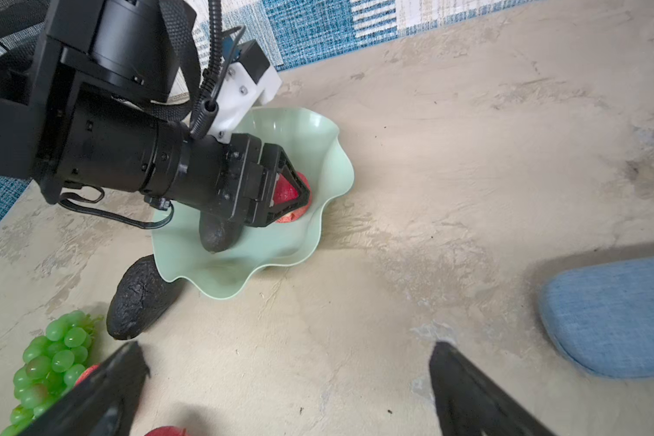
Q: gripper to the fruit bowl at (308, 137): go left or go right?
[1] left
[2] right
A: [2] right
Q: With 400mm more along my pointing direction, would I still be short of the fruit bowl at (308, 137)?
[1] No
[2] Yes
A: [1] No
